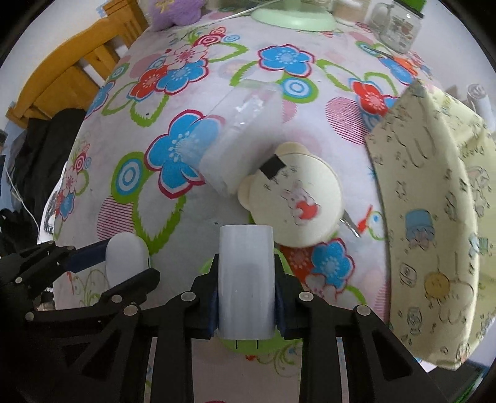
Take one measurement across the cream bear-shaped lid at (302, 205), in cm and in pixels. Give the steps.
Actual size ≈ 7.6 cm
Edge pixels: (264, 164), (332, 237)
Apparent size = √((332 - 264)² + (237 - 164)²) = 100 px
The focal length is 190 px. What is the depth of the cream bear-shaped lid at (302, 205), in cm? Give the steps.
Distance from the camera = focal length · actual size / apparent size = 190 · 7.6 / 100 = 14.4 cm
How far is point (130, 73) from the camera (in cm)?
21.1
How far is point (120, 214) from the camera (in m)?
0.163
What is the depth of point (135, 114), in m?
0.186
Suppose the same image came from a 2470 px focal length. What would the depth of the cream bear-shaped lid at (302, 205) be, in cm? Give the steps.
Distance from the camera = focal length · actual size / apparent size = 2470 · 7.6 / 100 = 187.7 cm
